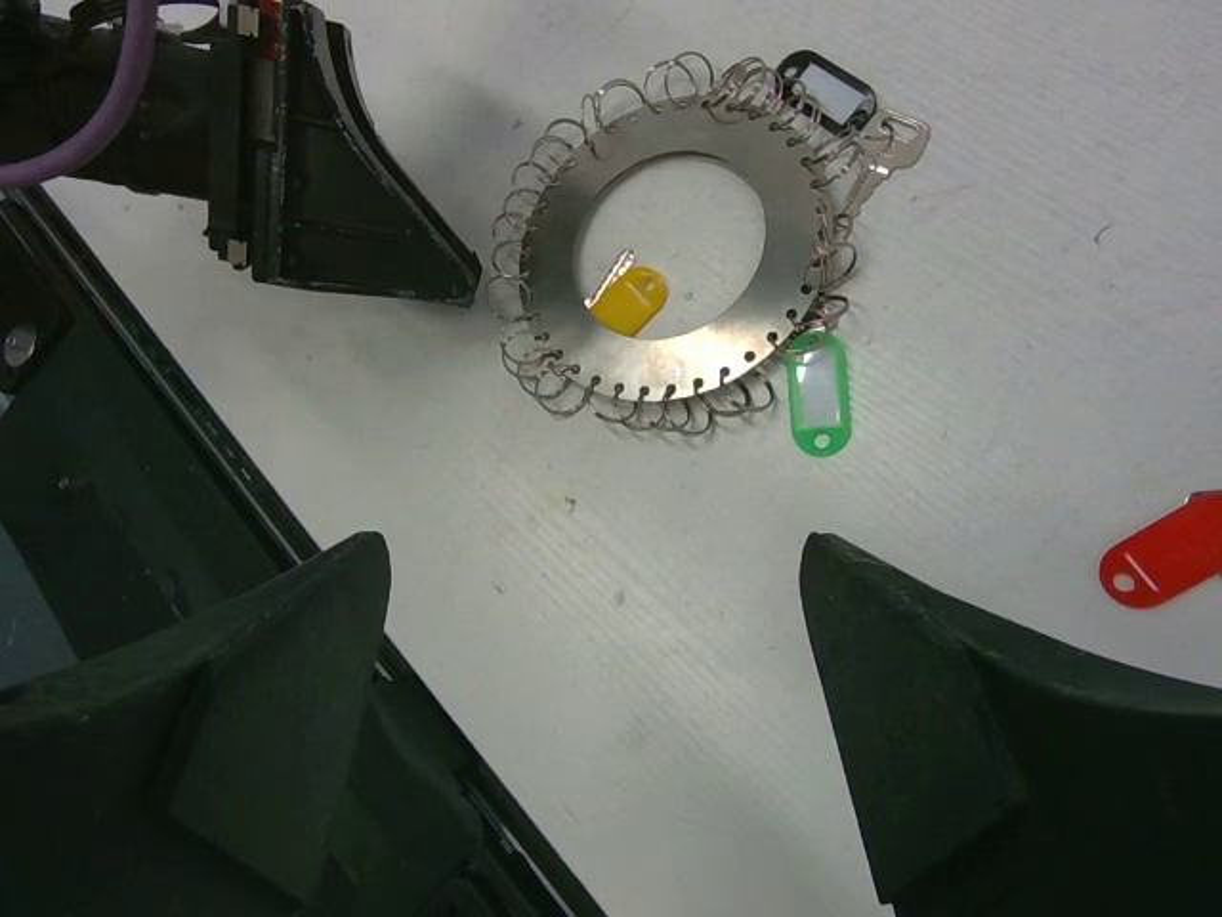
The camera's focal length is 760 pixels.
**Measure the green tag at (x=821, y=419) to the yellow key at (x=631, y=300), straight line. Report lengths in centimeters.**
9.6 centimetres.

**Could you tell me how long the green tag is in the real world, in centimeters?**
4.8 centimetres.

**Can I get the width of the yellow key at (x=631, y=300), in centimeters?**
2.5 centimetres.

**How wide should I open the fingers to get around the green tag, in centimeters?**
2.2 centimetres.

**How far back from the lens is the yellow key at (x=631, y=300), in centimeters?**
32.4 centimetres.

